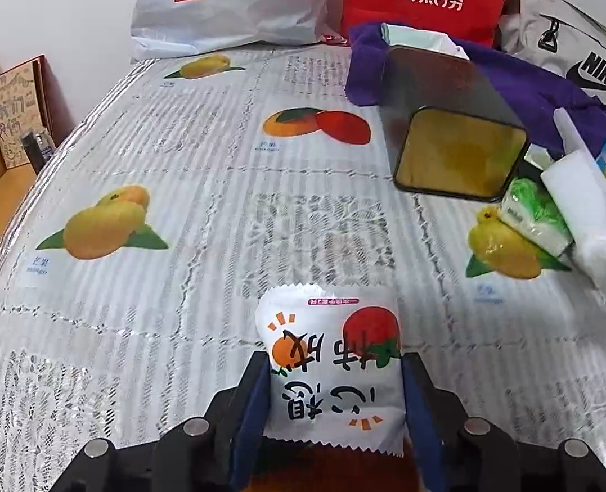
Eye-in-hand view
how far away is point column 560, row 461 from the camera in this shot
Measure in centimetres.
5.2 centimetres
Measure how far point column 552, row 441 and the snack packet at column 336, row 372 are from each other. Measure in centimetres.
11.1 centimetres
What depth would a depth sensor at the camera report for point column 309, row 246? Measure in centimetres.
17.9 centimetres
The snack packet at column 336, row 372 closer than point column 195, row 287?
yes
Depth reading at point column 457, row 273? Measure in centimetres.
16.8 centimetres
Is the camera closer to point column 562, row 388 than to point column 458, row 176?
yes
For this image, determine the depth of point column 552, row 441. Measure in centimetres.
10.7 centimetres
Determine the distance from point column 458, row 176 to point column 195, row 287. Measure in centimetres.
16.7 centimetres
